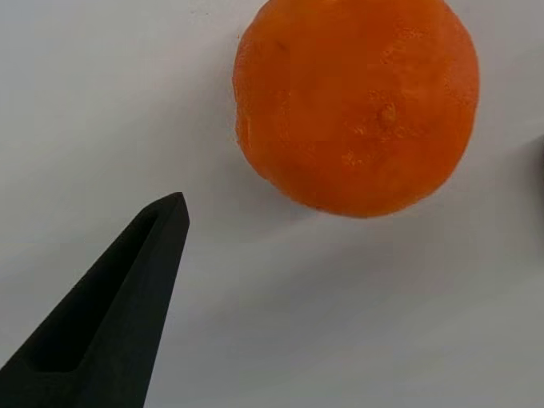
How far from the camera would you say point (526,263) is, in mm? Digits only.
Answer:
216
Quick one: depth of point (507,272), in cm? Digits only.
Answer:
21.8
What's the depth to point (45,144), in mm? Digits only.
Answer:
206
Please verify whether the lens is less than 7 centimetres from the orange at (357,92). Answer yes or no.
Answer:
No.
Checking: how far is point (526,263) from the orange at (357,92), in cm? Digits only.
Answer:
14.0
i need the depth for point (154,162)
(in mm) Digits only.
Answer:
207
